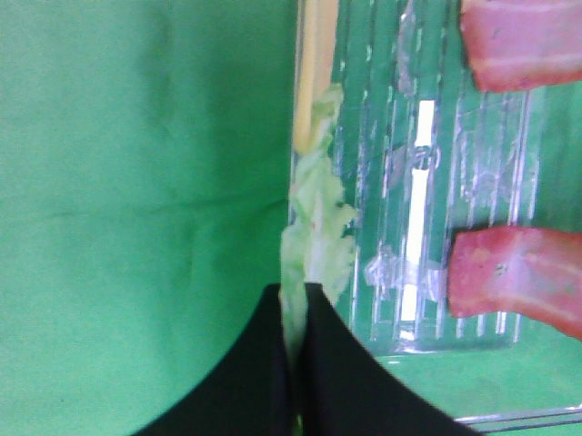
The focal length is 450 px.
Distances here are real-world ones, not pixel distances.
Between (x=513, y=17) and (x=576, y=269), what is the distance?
0.363ft

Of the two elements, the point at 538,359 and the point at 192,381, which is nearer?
the point at 192,381

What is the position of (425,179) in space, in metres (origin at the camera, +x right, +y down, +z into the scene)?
(0.062, -0.009, 0.205)

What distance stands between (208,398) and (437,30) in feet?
0.590

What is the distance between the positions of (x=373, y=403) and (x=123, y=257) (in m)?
0.144

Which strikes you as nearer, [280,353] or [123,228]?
[280,353]

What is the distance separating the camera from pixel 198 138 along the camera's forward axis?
18.4 cm

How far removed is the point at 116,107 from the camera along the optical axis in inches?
6.97

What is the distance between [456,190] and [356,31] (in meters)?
0.085

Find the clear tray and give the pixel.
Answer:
(420, 228)

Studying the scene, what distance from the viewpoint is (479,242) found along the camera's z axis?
20.7 cm

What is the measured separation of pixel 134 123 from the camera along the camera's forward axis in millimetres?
179

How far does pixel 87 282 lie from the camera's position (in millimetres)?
185

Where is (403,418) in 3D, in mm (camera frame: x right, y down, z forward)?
(16, 30, 62)

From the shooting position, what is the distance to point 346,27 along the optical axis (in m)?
0.188

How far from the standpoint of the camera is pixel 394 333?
213 mm

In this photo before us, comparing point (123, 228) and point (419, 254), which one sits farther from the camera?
point (419, 254)

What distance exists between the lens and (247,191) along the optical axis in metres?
0.191
